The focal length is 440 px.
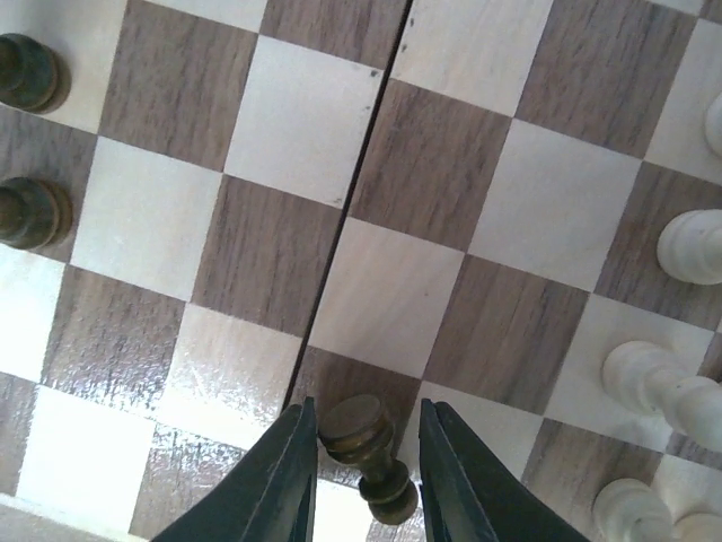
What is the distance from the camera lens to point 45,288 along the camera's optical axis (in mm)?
102

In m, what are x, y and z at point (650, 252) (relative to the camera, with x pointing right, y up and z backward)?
(0.065, 0.004, -0.097)

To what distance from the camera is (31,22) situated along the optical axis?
3.76 inches

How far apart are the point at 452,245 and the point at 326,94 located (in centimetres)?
4.3

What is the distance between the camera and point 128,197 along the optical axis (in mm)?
99

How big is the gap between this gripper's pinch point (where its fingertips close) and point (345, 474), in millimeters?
18

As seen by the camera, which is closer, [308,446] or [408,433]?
[308,446]

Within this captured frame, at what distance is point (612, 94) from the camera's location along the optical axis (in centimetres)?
9.3

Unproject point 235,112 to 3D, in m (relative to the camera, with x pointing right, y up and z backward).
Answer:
(-0.026, 0.035, -0.096)

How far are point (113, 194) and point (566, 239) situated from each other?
10.2cm

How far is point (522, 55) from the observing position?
0.092 metres

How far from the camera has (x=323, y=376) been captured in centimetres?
10.2

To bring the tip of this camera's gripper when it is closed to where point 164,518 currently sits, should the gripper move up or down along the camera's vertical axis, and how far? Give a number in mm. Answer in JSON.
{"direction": "down", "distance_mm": 27}

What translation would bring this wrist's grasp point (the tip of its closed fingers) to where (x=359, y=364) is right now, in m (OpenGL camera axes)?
(-0.002, 0.012, -0.006)

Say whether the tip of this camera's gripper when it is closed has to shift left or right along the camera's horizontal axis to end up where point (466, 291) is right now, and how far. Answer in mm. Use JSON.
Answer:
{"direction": "right", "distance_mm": 22}

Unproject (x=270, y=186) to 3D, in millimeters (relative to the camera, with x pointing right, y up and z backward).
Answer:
(-19, 19, -97)

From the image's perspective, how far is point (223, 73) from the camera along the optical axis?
0.095 m

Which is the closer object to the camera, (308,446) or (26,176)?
(308,446)

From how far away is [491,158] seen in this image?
95 millimetres

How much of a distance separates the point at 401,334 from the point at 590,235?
4.7 centimetres

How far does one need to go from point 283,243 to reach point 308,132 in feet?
0.081

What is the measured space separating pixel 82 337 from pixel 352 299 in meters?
0.064

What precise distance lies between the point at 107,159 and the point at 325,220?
5.1cm

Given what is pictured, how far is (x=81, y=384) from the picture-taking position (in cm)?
10.5
